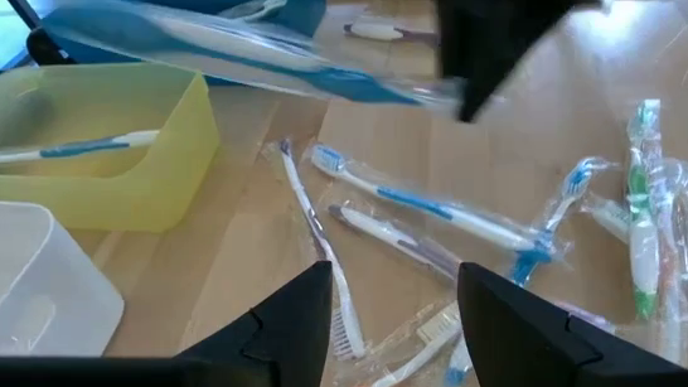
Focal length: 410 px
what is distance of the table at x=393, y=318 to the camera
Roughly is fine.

23 cm

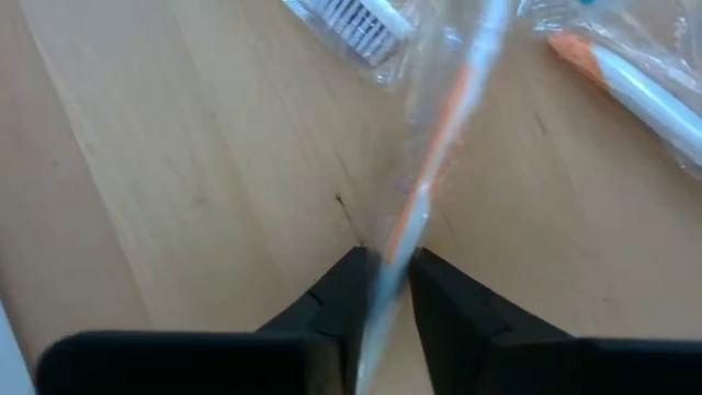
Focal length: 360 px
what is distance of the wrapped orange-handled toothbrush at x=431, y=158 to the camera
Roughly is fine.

10 cm

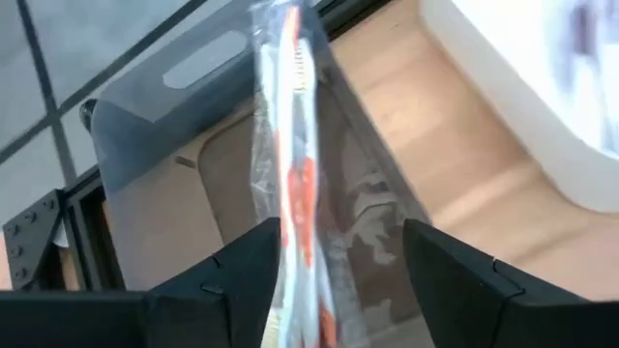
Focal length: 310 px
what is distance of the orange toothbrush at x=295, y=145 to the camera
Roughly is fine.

16 cm

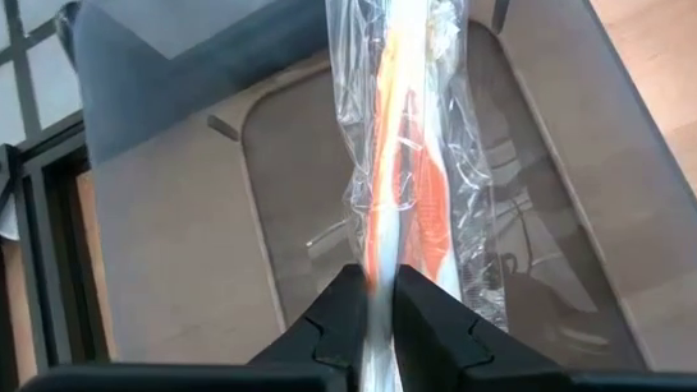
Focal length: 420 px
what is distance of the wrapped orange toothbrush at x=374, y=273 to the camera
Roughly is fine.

10 cm

